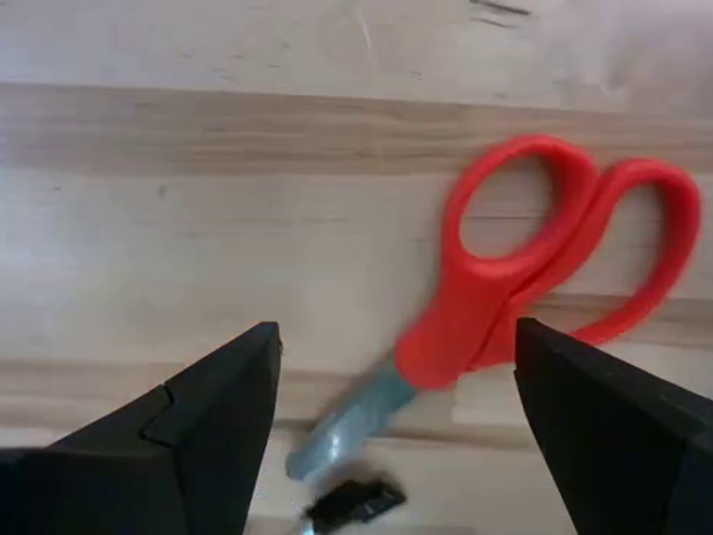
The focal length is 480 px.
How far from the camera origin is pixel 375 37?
0.101 meters

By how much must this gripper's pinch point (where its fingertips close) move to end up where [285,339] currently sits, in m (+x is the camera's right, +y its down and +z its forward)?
(-0.031, 0.002, 0.024)

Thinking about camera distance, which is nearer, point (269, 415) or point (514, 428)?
point (269, 415)

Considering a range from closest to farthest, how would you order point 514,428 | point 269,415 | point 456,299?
point 269,415
point 456,299
point 514,428

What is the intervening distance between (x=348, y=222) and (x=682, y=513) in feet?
0.274

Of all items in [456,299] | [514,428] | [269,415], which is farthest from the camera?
[514,428]

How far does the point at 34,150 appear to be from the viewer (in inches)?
4.51

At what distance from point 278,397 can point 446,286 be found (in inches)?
2.37

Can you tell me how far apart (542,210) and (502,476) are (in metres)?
0.088

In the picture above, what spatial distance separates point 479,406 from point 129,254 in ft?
0.343

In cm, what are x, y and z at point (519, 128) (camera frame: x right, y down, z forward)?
(3.6, -3.1, 10.7)

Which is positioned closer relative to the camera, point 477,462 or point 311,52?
point 311,52

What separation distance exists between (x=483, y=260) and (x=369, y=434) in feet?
0.210

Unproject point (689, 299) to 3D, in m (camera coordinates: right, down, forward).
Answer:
(0.086, 0.008, 0.123)

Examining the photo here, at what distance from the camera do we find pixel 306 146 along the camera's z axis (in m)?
0.111

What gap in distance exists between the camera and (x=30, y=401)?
148 millimetres

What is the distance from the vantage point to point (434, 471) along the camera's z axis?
0.499 feet

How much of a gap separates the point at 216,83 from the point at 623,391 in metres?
0.098

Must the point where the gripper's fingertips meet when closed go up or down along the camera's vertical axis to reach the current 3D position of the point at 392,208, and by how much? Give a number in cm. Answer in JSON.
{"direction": "up", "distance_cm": 3.2}

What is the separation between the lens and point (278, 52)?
0.338 ft

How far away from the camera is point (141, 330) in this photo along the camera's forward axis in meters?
0.135

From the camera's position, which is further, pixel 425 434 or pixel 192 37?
pixel 425 434

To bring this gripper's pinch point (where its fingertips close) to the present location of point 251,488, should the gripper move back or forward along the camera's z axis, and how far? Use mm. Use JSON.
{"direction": "back", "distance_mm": 22}

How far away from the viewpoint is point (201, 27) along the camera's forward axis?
10.2 cm

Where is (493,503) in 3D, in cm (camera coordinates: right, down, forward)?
(4.5, 7.7, 15.7)

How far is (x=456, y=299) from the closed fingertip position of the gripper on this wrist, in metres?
0.020

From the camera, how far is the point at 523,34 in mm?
99
